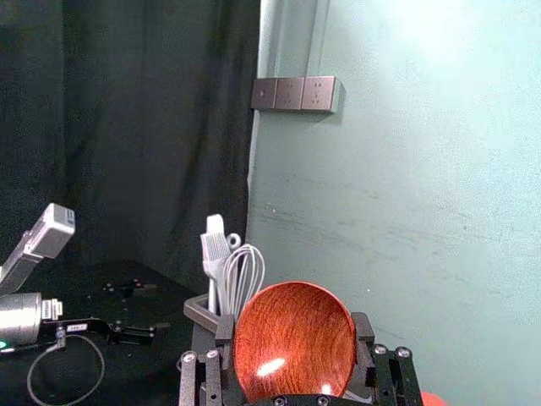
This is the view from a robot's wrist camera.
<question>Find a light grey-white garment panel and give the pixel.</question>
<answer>Light grey-white garment panel not found.</answer>
<question>Depth comparison between the socket panel at x=294, y=93 and the spot at x=419, y=315: which is farther?</question>
<answer>The socket panel at x=294, y=93.</answer>
